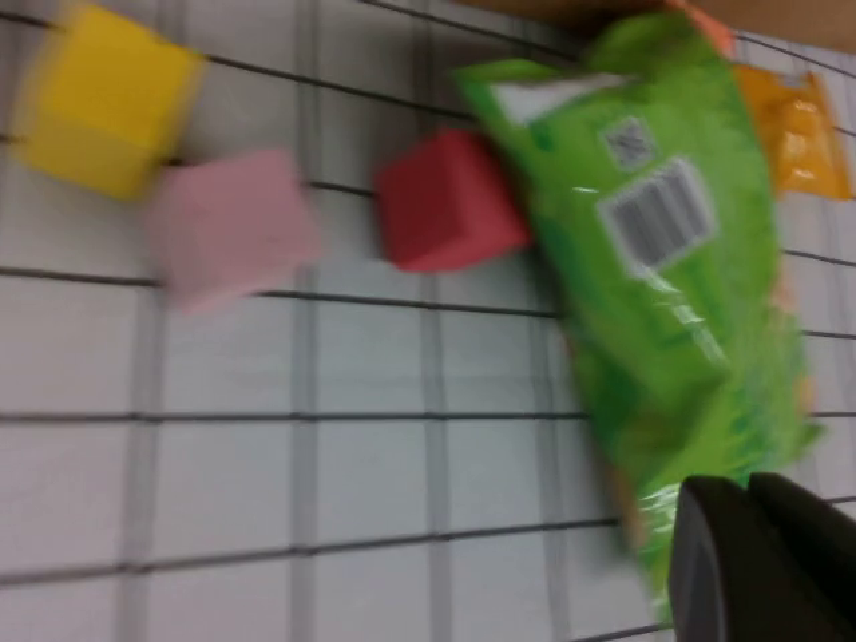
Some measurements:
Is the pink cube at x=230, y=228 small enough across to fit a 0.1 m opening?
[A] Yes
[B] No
[A] Yes
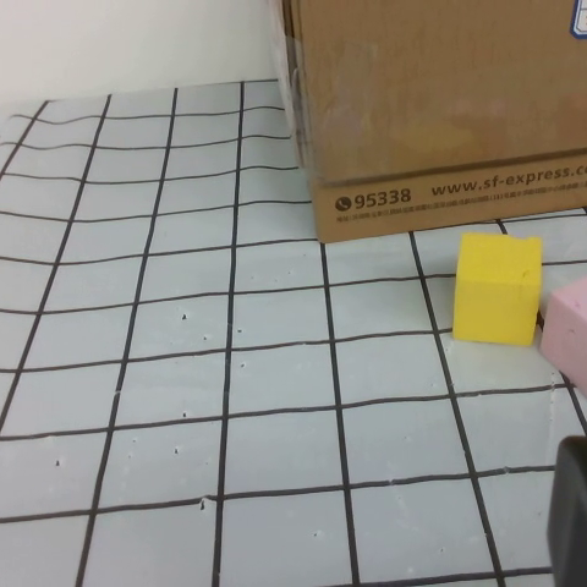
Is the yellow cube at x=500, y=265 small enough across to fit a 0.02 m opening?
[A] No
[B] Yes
[A] No
